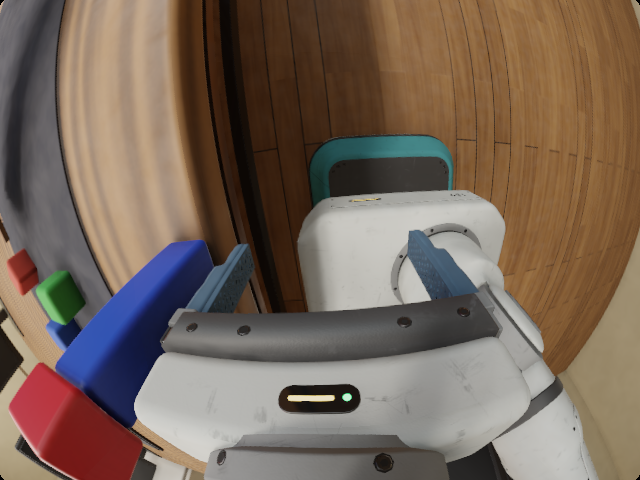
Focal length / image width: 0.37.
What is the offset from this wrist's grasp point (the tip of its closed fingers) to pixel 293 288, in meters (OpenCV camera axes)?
(-0.130, 0.221, 0.939)

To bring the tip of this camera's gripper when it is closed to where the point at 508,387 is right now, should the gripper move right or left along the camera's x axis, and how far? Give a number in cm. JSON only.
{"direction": "right", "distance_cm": 4.0}

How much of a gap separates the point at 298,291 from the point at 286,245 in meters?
0.25

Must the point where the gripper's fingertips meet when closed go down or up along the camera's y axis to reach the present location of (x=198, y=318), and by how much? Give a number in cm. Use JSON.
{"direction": "down", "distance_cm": 2.2}

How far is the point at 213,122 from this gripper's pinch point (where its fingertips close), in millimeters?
141

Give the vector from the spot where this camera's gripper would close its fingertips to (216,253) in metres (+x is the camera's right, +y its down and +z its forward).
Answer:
(-0.085, 0.004, 0.007)

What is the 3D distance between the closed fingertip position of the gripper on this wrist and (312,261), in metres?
0.19

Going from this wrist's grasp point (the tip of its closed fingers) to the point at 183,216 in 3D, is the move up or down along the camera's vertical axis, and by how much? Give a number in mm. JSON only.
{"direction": "up", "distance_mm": 24}

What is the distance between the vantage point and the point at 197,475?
3.551ft

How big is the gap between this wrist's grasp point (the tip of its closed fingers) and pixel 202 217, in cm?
9.3

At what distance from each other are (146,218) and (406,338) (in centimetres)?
19.1

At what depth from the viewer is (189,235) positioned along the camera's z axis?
0.16 meters

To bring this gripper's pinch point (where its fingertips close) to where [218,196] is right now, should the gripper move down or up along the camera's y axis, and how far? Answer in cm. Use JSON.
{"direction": "up", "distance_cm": 4.1}

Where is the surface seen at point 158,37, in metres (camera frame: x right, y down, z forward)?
(-0.111, -0.139, 0.094)

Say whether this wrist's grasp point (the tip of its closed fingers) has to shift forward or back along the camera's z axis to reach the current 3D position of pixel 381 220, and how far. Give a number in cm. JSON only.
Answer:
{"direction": "forward", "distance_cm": 15.2}

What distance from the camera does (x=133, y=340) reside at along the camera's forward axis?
78 millimetres

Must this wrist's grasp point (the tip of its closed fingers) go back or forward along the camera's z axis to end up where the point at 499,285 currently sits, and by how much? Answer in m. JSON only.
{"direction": "forward", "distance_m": 0.087}

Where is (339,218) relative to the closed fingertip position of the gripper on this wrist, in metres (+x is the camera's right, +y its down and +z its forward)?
(0.020, -0.035, 0.154)

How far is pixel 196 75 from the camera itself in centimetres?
13.1

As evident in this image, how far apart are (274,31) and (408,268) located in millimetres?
908
